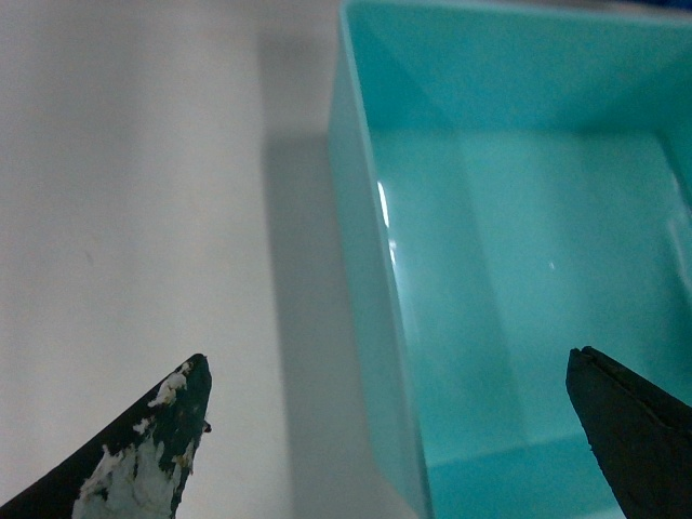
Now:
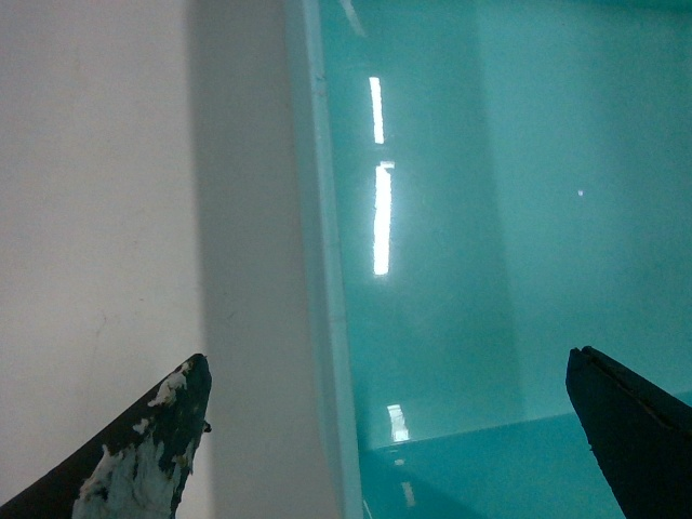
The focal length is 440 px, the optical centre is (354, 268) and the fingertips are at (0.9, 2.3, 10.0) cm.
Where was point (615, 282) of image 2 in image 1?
[585, 331]
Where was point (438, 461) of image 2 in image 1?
[460, 478]
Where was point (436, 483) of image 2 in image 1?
[460, 495]
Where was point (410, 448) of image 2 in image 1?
[440, 468]
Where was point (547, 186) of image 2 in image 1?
[525, 261]
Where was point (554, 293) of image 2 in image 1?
[539, 341]
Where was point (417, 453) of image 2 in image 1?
[443, 473]
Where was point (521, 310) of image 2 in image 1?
[516, 355]
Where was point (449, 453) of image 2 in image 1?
[470, 472]
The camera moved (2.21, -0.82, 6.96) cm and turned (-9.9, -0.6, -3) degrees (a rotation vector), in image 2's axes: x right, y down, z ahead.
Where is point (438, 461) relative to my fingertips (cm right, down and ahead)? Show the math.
Same point in image 1: (460, 478)
Lens distortion: small
With the camera's turn undone = (460, 478) rotated by (9.9, 0.6, 3) degrees = (449, 396)
Disparity in y = 396 - 461 = -65 px
Pixels from centre = 396 - 268 = 128 px
Depth = (focal length * move down - pixels from centre * move ahead) / disparity = (440 * (-0.82) - 128 * 6.96) / (-65) = (-360.8 - 890.88) / (-65) = -1251.68 / (-65) = 19.3 cm
Right of the camera = (x - centre x) * depth / focal length = (438 - 354) * 19.3 / 440 = 3.7 cm
Down from the camera = (y - centre y) * depth / focal length = (461 - 268) * 19.3 / 440 = 8.5 cm
From the fingertips = (right, down, depth) - fingertips = (3.7, 8.5, 19.3) - (0.9, 2.3, 10.0) = (2.8, 6.2, 9.3) cm
Between the fingers? no
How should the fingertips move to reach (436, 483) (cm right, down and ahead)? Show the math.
Same point in image 1: (460, 495)
Lens distortion: small
With the camera's turn undone = (460, 495) rotated by (9.9, 0.6, 3) degrees = (448, 411)
Disparity in y = 411 - 483 = -72 px
Pixels from centre = 411 - 268 = 143 px
Depth = (focal length * move down - pixels from centre * move ahead) / disparity = (440 * (-0.82) - 143 * 6.96) / (-72) = (-360.8 - 995.28) / (-72) = -1356.08 / (-72) = 18.8 cm
Right of the camera ~ 3.6 cm
Down from the camera ~ 9.4 cm
From the fingertips = (right, down, depth) - fingertips = (3.6, 9.4, 18.8) - (0.9, 2.3, 10.0) = (2.7, 7.1, 8.8) cm
Between the fingers? no
